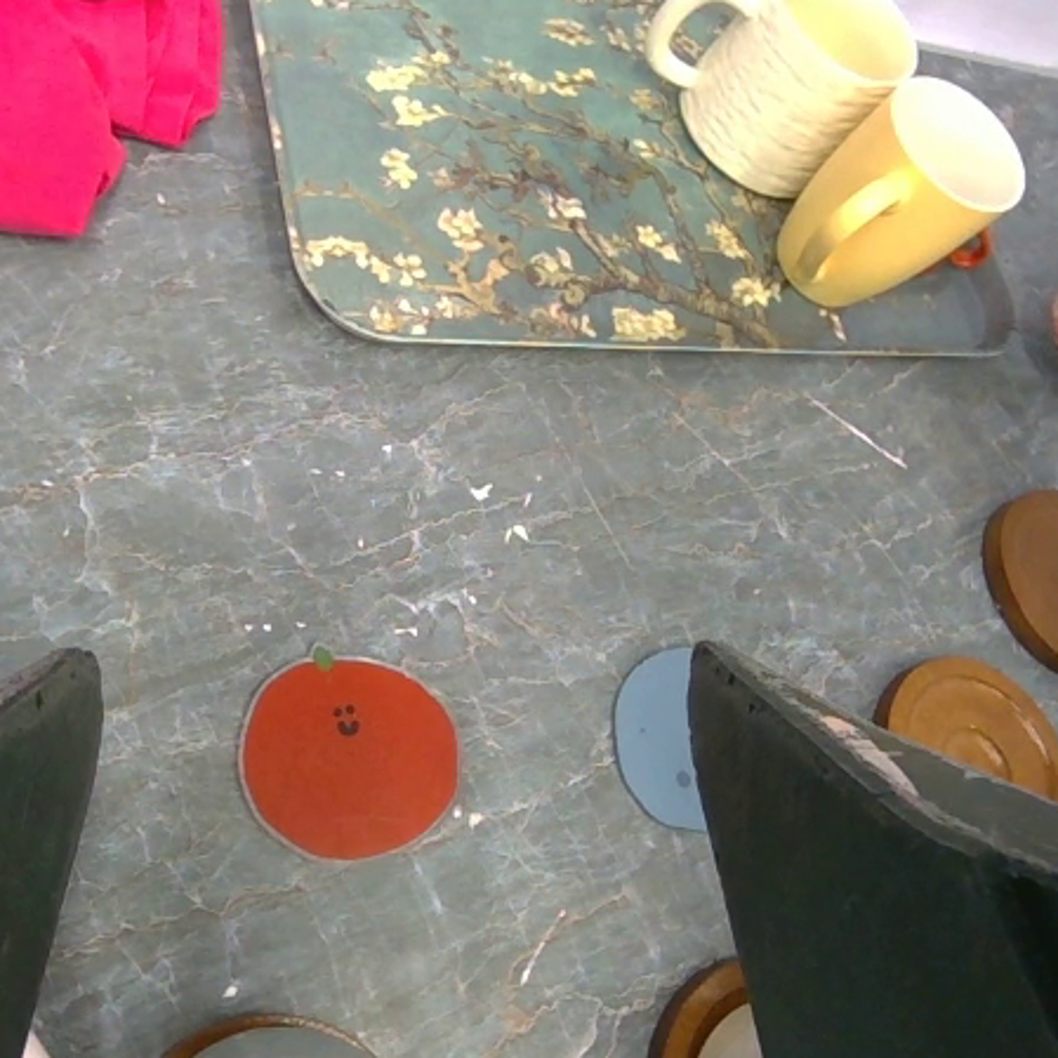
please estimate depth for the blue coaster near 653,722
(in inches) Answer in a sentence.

The blue coaster near 653,722 is at a depth of 17.2 in.

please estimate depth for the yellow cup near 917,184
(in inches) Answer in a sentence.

The yellow cup near 917,184 is at a depth of 18.6 in.

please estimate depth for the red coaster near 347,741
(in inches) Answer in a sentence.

The red coaster near 347,741 is at a depth of 15.5 in.

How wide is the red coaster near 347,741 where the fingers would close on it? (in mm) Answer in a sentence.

To fit around the red coaster near 347,741, the fingers should spread 86 mm.

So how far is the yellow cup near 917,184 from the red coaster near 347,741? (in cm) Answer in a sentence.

Taking depth into account, the yellow cup near 917,184 and the red coaster near 347,741 are 36.6 cm apart.

